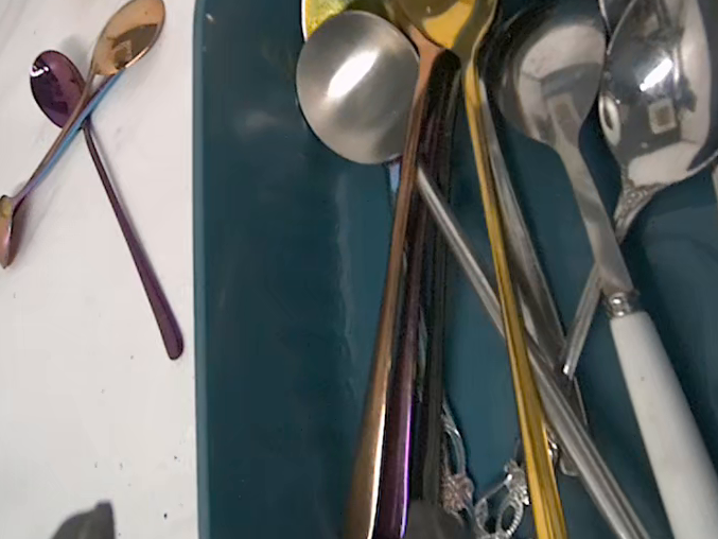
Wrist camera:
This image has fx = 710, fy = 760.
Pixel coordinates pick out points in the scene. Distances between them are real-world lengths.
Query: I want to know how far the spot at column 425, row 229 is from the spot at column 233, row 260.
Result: 6.4 centimeters.
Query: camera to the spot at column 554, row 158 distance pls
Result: 22.2 centimeters.
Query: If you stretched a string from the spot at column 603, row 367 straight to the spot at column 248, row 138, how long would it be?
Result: 12.8 centimeters.
